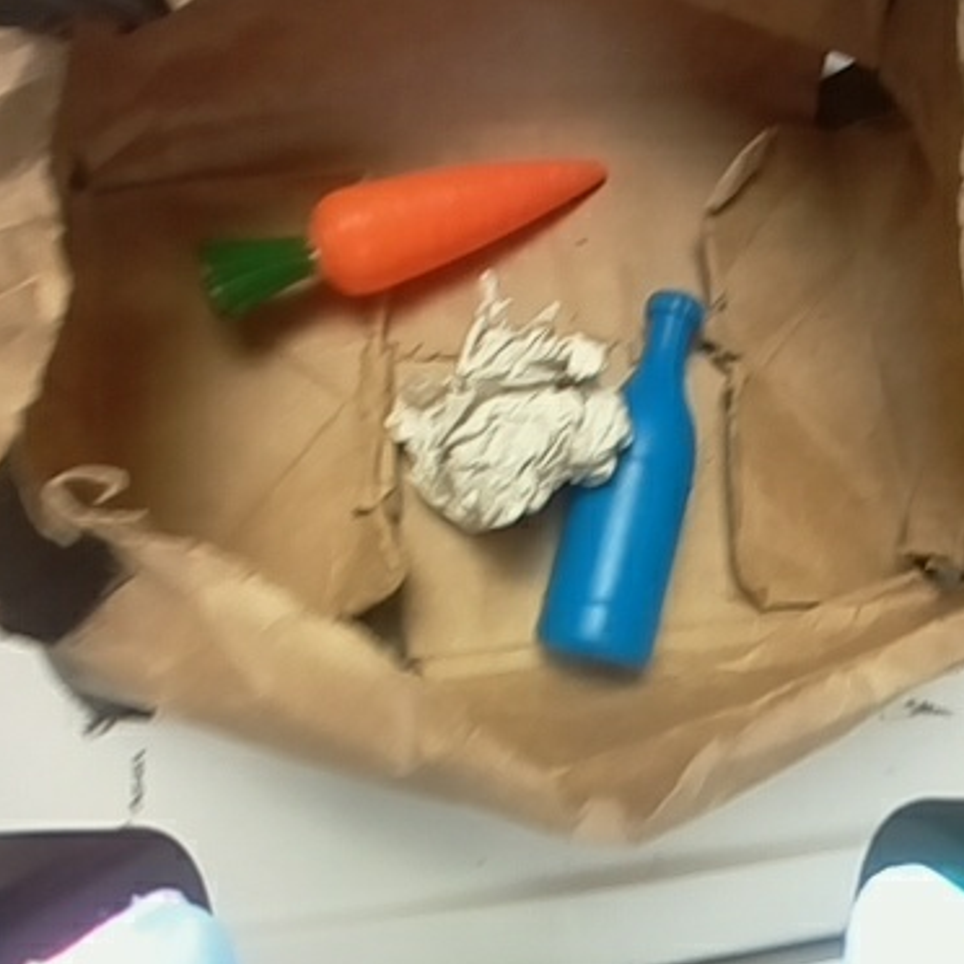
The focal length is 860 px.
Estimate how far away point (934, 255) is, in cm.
25.3
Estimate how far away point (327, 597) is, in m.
0.25
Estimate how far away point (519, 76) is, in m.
0.26
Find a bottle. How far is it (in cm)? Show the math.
Location: (615, 555)
Endpoints: (590, 661), (676, 292)
Span in pixels = sqrt((676 - 590)**2 + (661 - 292)**2) = 379 px
Physical span ~ 11.2 cm
Distance = focal length * physical span / span in pixels = 860 * 11.2 / 379 = 25.4 cm
